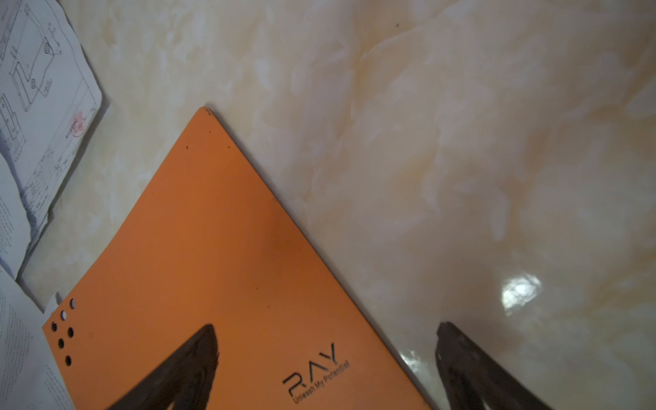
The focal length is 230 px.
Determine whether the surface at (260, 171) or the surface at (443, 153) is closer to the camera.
surface at (443, 153)
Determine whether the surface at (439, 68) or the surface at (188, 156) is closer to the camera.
surface at (439, 68)
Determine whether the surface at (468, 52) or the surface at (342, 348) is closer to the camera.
surface at (468, 52)
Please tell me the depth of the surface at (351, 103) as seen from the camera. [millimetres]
109
